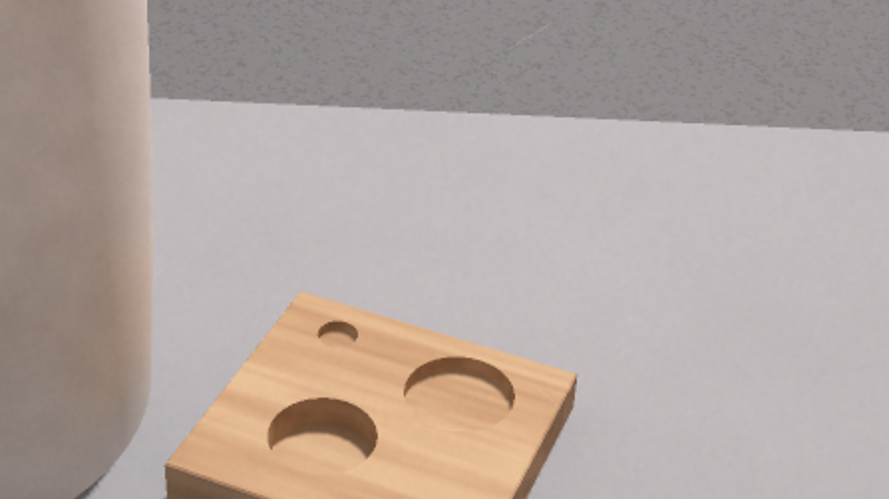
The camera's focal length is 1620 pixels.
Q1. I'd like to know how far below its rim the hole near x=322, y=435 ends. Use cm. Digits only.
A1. 0.9

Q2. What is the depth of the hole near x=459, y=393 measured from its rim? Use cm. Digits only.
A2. 0.5

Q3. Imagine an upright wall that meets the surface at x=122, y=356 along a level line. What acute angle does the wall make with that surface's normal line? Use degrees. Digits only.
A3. 86

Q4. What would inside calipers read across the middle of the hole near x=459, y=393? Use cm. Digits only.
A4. 2.7

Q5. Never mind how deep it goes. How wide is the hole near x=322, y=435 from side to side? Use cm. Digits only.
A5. 2.6

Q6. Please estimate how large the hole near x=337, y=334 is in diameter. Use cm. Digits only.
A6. 1.0

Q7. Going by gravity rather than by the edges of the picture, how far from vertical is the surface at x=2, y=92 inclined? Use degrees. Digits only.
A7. 1

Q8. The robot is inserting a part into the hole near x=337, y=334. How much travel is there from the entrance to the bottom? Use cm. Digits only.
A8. 0.3

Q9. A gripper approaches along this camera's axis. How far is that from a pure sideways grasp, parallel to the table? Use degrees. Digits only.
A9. 37

